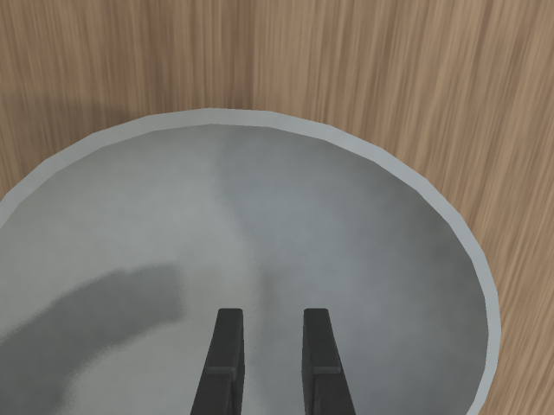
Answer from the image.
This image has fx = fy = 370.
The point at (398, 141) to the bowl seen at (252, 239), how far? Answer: 5.8 centimeters.
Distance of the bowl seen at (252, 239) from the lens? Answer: 12.8 centimeters.
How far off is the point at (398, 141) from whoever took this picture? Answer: 12.0 centimeters.
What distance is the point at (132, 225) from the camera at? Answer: 11.8 centimeters.
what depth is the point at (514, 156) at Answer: 12.3 centimeters.
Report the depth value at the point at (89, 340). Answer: 12.3 centimeters.
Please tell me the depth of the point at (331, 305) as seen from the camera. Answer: 13.7 centimeters.
